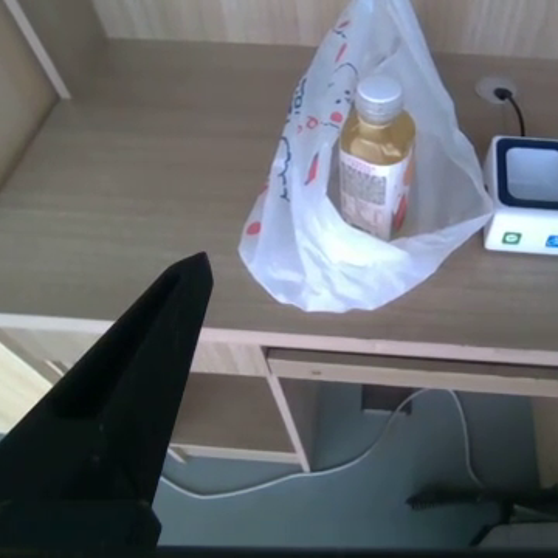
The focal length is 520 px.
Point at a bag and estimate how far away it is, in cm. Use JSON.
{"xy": [326, 268], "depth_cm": 44.1}
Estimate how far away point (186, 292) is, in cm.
11.2
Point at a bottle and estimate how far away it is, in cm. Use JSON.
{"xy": [378, 129], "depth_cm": 42.6}
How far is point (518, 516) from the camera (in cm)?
105.4
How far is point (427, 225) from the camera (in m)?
0.54
